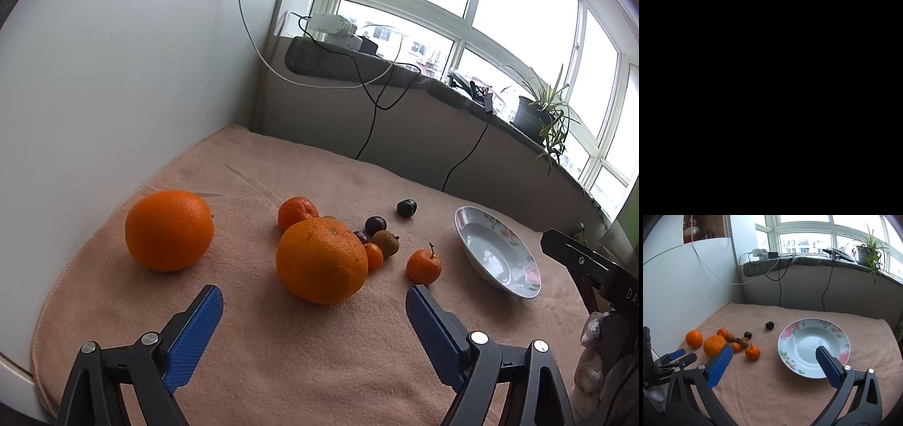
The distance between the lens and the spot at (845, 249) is 73.5 cm.
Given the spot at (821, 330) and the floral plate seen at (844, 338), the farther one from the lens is the spot at (821, 330).
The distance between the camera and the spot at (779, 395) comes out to 15.0 cm.
